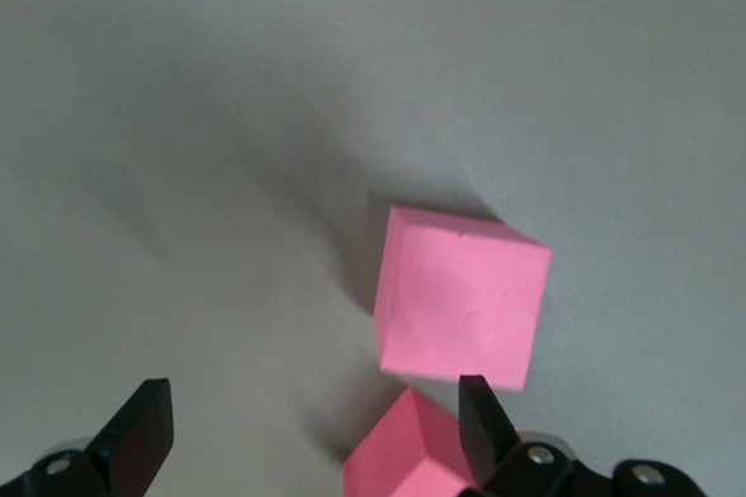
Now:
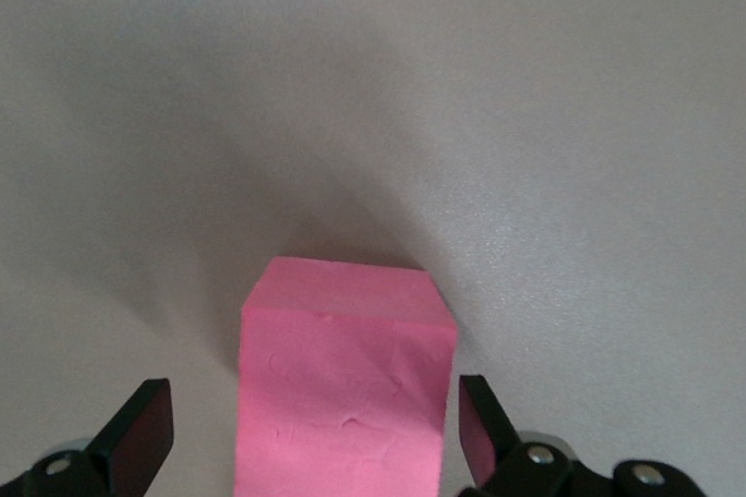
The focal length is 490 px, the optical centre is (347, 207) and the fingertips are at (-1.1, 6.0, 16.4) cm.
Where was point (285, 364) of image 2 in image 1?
[430, 268]
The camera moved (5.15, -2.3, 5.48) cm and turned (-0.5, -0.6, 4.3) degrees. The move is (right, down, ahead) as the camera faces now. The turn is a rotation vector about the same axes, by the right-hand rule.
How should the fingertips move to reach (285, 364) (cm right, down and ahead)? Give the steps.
Match in image 1: (430, 268)
Lens distortion: small
Corrected for the turn = (430, 268) rotated by (0.5, 0.6, -4.3) degrees = (439, 257)
Disparity in x = 439 - 285 = 154 px
Pixels from centre = 439 - 347 = 92 px
Depth = (focal length × move right - pixels from centre × move ahead) / disparity = (490 × 5.15 - 92 × 5.48) / 154 = (2523.5 - 504.16) / 154 = 2019.34 / 154 = 13.1 cm
Right of the camera = (x - centre x) × depth / focal length = (285 - 347) × 13.1 / 490 = -1.7 cm
Down from the camera = (y - centre y) × depth / focal length = (364 - 207) × 13.1 / 490 = 4.2 cm
From the fingertips = (right, down, depth) - fingertips = (-1.7, 4.2, 13.1) - (-1.1, 6.0, 16.4) = (-0.6, -1.8, -3.3) cm
Between the fingers? no
